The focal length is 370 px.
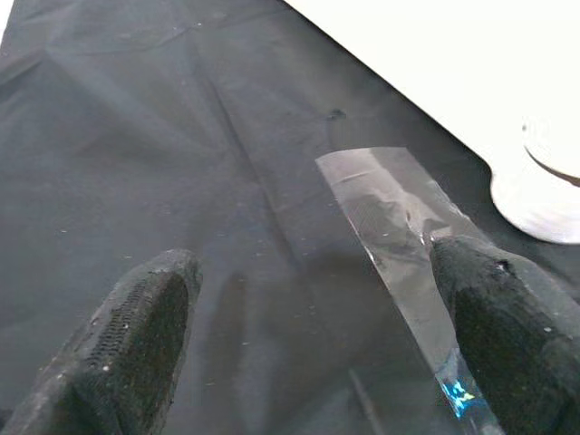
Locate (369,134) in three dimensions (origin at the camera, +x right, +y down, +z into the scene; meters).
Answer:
(0.045, -0.049, 0.217)

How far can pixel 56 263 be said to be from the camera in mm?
183

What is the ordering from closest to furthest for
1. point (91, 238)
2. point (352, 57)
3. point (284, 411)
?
point (284, 411), point (91, 238), point (352, 57)

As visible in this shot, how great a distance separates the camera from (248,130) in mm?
227

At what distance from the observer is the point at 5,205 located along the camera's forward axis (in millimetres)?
209

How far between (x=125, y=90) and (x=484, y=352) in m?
0.27

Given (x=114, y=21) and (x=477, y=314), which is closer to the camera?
(x=477, y=314)

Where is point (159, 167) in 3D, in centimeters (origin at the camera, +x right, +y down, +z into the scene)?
(-7.9, -3.0, 21.6)

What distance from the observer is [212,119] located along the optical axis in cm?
23.8

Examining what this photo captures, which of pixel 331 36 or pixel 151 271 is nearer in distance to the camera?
pixel 151 271

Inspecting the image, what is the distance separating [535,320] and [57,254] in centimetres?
20.2

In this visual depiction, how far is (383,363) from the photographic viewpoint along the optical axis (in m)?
0.14

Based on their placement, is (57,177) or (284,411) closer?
(284,411)

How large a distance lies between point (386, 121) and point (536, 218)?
9.8cm

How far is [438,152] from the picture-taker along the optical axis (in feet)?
0.66

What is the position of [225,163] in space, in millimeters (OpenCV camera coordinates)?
(-40, -31, 214)

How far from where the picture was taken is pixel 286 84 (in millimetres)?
253

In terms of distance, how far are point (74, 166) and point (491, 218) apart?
234 millimetres

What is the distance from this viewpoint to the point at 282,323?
0.16 metres

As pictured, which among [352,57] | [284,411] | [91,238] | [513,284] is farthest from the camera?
[352,57]

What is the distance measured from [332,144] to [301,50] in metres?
0.10

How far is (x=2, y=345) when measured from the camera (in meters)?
0.16

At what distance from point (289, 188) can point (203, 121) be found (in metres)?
0.08
